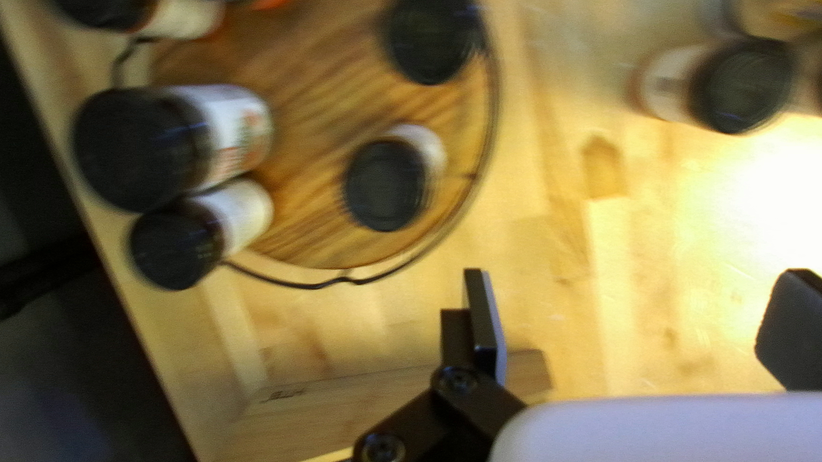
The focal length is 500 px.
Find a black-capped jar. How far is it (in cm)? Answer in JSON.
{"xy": [171, 138], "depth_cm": 21.5}
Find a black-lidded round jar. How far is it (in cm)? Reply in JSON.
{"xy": [714, 84], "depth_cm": 23.5}
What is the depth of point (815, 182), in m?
0.347
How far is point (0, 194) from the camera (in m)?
0.503
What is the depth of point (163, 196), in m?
0.223
